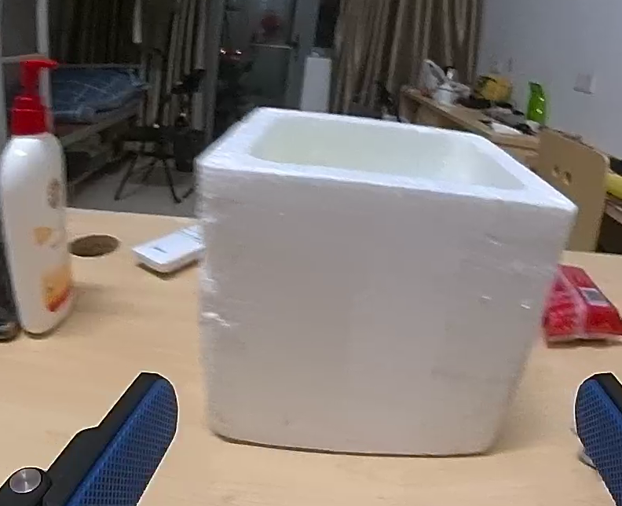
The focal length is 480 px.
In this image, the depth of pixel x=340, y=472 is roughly 9.8 in.
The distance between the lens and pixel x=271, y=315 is 8.8 in.
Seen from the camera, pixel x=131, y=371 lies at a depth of 12.3 in.
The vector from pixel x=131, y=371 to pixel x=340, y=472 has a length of 6.2 in.
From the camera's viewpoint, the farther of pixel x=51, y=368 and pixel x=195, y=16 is pixel x=195, y=16.
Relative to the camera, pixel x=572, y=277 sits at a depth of 16.7 in.
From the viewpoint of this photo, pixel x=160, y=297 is 16.0 in away.
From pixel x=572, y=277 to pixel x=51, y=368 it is 18.1 in.
